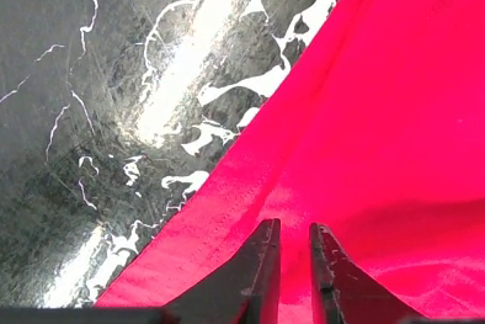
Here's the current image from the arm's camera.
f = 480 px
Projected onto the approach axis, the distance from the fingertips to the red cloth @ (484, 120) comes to 2.9 cm.
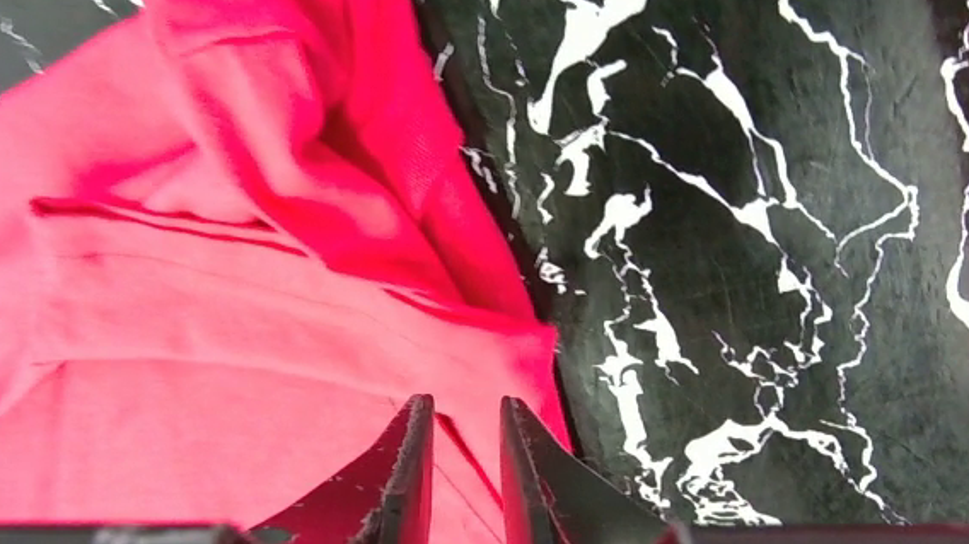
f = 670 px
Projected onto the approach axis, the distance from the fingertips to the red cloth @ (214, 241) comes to 6.7 cm.
